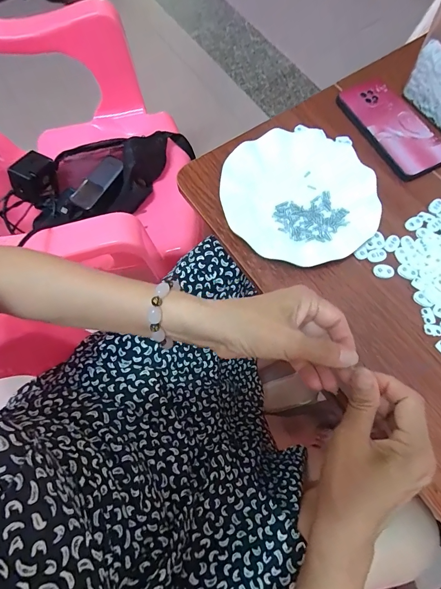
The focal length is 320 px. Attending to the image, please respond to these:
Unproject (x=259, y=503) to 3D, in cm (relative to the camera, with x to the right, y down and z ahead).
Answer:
(5.0, 26.6, 41.4)

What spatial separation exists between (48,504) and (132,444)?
17.8 cm

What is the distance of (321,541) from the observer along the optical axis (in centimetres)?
23.1

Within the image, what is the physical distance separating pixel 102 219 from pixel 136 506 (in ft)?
1.120

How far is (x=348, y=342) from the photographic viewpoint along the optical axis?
27.4 centimetres

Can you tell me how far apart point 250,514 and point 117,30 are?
889mm

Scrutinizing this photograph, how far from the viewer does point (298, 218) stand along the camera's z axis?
15.47 inches

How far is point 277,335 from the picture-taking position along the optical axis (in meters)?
0.244

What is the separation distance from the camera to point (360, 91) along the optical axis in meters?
0.460

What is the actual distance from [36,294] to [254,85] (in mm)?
1263

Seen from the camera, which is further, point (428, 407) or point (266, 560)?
point (266, 560)

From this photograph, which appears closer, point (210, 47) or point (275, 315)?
point (275, 315)

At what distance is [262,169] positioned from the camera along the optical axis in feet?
1.345

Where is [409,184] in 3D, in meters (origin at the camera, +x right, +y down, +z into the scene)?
(0.251, -0.146, 0.421)

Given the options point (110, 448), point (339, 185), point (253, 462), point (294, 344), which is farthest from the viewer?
point (253, 462)

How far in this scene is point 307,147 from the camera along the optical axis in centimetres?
42.3

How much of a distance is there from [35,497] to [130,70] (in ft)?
3.054

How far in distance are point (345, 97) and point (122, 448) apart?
0.539 meters

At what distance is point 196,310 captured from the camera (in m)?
0.253

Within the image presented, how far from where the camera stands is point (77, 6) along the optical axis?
0.576 m

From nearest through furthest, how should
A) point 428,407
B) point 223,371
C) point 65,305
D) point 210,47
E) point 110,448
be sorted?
point 65,305
point 428,407
point 110,448
point 223,371
point 210,47

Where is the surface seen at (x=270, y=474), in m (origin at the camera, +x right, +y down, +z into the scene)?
(0.076, 0.271, 0.489)
